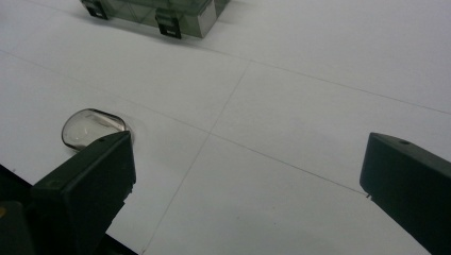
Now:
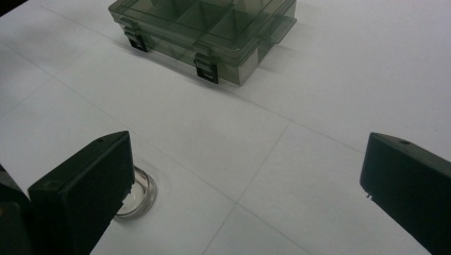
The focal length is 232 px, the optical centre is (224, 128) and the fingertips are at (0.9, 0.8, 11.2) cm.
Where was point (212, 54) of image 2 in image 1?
[171, 7]
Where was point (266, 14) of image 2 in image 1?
out of view
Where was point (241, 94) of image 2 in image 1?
[203, 45]
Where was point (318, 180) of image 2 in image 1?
[279, 103]
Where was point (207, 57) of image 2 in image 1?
[168, 11]
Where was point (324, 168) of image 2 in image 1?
[284, 93]
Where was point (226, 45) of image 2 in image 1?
out of view
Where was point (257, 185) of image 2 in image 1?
[227, 115]
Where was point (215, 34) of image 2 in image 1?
out of view
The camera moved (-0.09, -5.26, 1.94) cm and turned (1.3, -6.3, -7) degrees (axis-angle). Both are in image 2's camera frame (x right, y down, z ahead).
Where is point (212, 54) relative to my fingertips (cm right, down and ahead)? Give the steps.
Same point in image 1: (171, 7)
Lens distortion: small
Corrected for the turn = (171, 7) rotated by (-1.3, 6.3, 7) degrees = (212, 12)
Parallax in y = 12 − 54 = -42 px
Pixels from centre = 12 − 128 = -116 px
Depth = (focal length × move down − pixels from centre × move ahead) / parallax = (232 × (-5.26) − (-116) × 1.94) / (-42) = (-1220.32 − (-225.04)) / (-42) = -995.28 / (-42) = 23.7 cm
Right of the camera = (x − centre x) × depth / focal length = (212 − 224) × 23.7 / 232 = -1.2 cm
Down from the camera = (y − centre y) × depth / focal length = (54 − 128) × 23.7 / 232 = -7.6 cm
From the fingertips = (right, down, depth) − fingertips = (-1.2, -7.6, 23.7) − (0.9, 0.8, 11.2) = (-2.1, -8.4, 12.5) cm
Between the fingers? no
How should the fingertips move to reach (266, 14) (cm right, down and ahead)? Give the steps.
Same point in image 1: out of view, so can't triangulate
Depth by eye ≈ 23.5 cm
Right of the camera = (x − centre x) × depth / focal length = (266 − 224) × 23.5 / 232 = 4.3 cm
Down from the camera = (y − centre y) × depth / focal length = (14 − 128) × 23.5 / 232 = -11.5 cm
From the fingertips = (right, down, depth) − fingertips = (4.3, -11.5, 23.5) − (0.9, 0.8, 11.2) = (3.4, -12.3, 12.3) cm
Between the fingers? no
